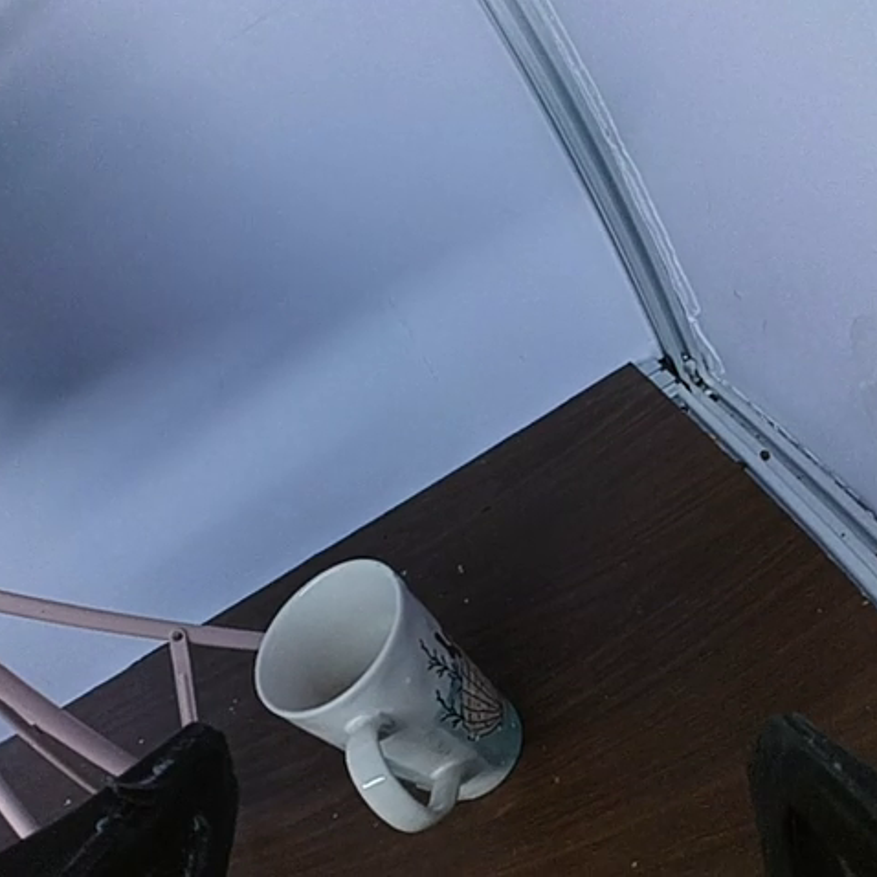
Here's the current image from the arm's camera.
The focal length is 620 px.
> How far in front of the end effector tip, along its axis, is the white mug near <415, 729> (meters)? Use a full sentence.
The approach-axis offset between the TCP and the white mug near <415, 729> is 0.130m.
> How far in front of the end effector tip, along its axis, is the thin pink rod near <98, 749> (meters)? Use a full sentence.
The approach-axis offset between the TCP and the thin pink rod near <98, 749> is 0.141m.
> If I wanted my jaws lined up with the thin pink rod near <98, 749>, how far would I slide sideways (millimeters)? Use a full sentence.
Centering the tool tip on the thin pink rod near <98, 749> calls for a sideways translation of 247mm left.
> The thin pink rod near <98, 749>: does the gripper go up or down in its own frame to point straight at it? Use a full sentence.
In the gripper's frame, the vertical direction toward the thin pink rod near <98, 749> is down.
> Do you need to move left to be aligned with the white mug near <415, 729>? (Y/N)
Y
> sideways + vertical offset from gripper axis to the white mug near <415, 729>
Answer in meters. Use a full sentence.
To line the gripper up with the white mug near <415, 729> in its own frame, it should move 0.034m left and 0.148m down.
